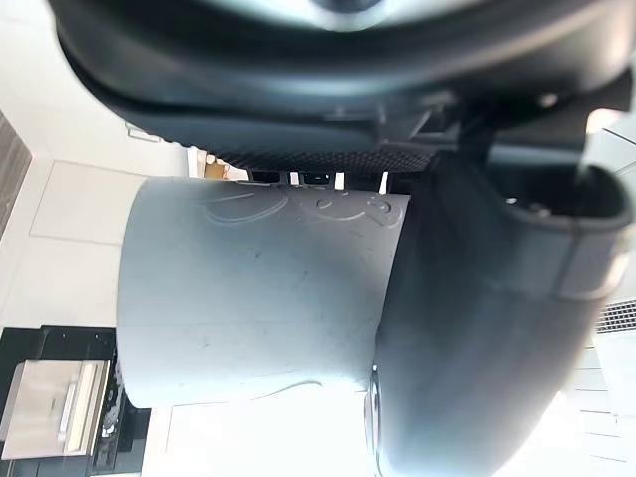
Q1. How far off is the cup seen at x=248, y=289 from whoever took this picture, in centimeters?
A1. 7.5

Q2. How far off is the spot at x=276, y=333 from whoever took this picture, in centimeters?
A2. 7.5

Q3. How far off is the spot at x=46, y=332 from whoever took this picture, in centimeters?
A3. 107.9

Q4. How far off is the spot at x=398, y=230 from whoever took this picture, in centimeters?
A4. 8.0

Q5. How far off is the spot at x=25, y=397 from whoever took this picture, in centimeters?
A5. 94.8

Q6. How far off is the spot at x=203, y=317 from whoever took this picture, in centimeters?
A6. 7.3

